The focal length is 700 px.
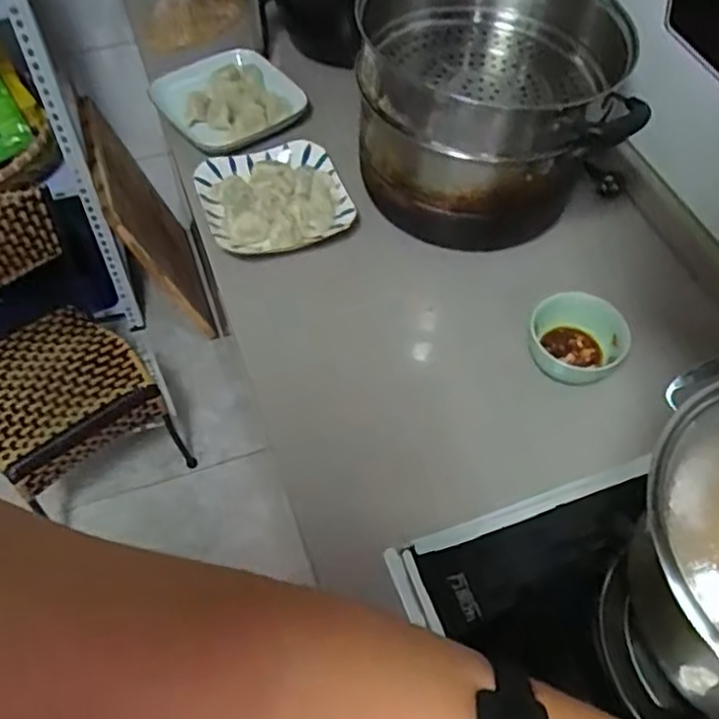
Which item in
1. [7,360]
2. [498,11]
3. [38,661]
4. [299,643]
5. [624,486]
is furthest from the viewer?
[7,360]

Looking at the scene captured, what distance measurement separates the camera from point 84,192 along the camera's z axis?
1.377 meters

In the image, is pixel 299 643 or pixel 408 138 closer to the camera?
pixel 299 643

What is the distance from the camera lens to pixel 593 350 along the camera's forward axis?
811 mm

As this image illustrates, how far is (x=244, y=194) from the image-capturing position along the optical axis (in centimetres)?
90.4

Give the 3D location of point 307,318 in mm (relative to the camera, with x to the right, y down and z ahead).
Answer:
(-79, -62, 1070)

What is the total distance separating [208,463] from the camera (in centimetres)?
157.3

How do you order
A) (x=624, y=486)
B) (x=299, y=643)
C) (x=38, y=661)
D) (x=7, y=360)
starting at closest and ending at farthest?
(x=38, y=661)
(x=299, y=643)
(x=624, y=486)
(x=7, y=360)

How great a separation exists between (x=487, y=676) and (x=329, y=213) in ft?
2.184

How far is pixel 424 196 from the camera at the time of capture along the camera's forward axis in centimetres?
84.3

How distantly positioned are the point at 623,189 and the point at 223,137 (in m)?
0.561

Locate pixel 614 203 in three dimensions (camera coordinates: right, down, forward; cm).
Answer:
(33.8, -20.6, 92.8)

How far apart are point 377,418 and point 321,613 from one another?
35.88 inches

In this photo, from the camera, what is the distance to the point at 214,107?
1.047 meters

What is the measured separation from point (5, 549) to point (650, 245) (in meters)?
0.840

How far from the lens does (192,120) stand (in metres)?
1.014

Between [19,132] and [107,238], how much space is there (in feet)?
0.836

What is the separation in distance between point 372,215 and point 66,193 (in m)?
0.772

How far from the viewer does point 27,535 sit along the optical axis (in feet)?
0.816

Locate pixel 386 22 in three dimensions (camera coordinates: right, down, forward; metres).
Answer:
(0.033, -0.412, 0.864)

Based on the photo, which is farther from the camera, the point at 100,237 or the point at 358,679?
the point at 100,237

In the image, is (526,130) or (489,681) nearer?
(489,681)

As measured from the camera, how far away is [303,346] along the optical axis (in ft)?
3.691
